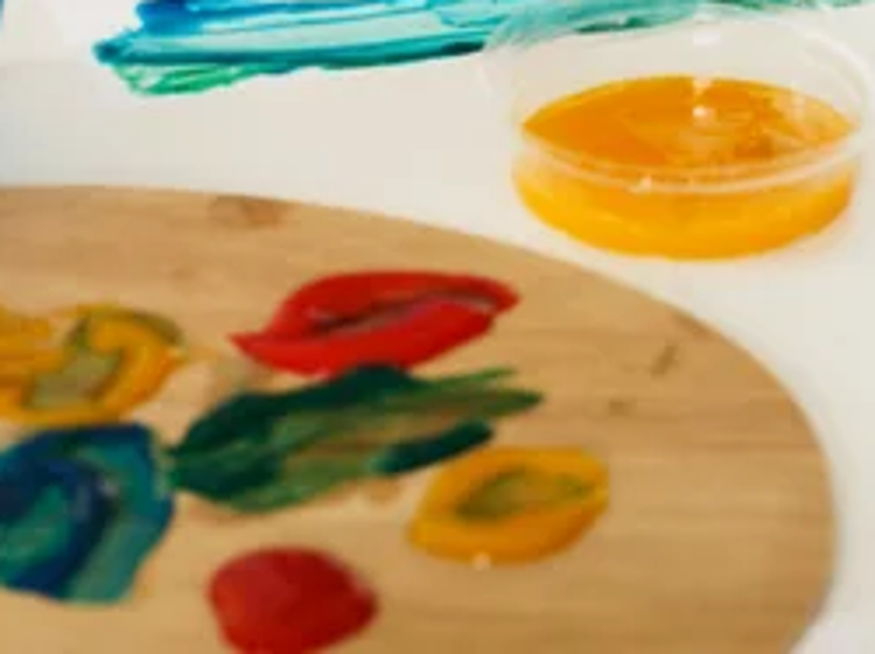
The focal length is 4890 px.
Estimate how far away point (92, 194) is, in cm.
99.7
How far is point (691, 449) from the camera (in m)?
0.924
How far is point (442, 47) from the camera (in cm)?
105.3
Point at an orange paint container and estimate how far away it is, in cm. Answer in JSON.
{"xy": [684, 113], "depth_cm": 102.3}
